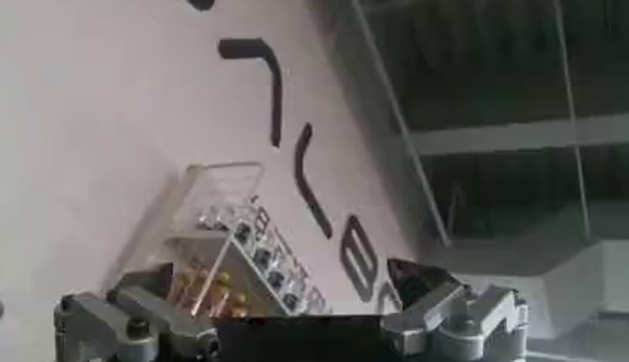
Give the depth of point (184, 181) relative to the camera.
156.7 cm or so.
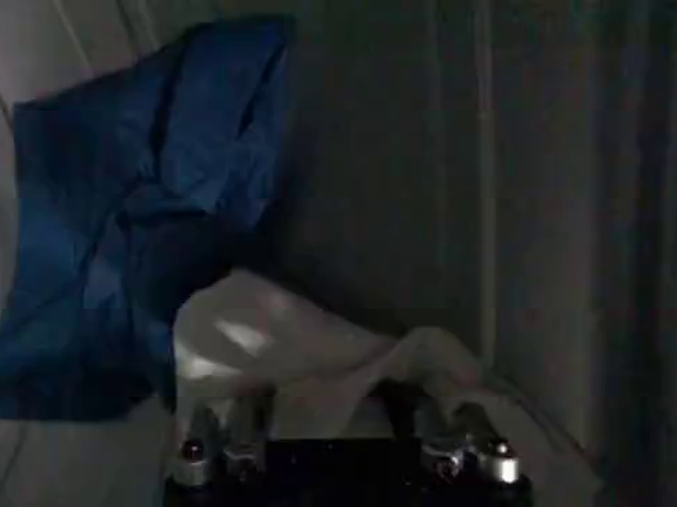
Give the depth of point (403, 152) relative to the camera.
24.8 cm or so.
